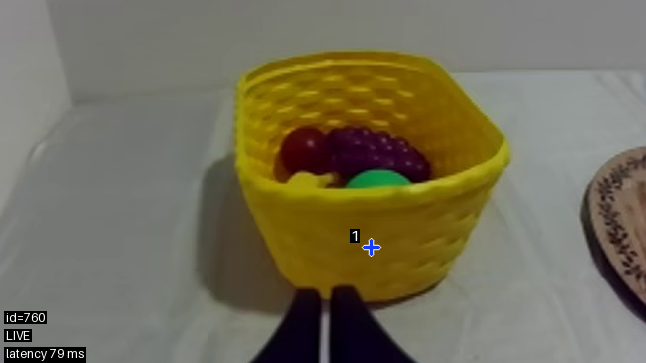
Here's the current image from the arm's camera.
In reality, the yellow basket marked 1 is 16 centimeters wide.
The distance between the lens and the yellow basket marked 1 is 32 centimeters.
